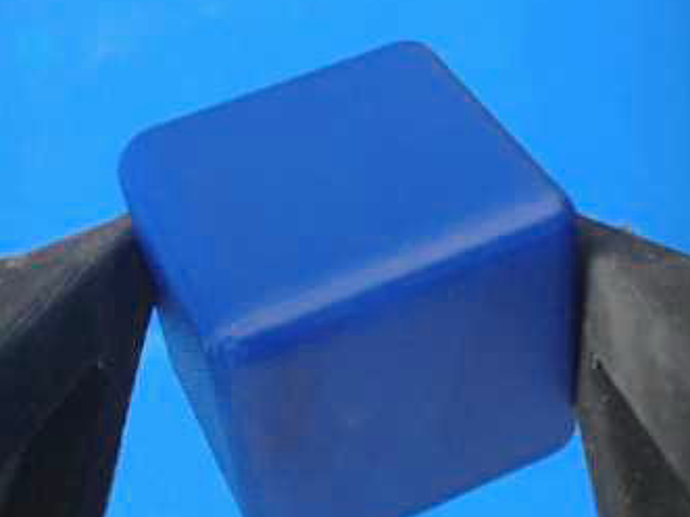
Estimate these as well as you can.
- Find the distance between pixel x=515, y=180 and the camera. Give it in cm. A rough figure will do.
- 13cm
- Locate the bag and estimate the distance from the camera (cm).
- I can't see the bag here.
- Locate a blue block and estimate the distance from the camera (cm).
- x=355, y=297, 13cm
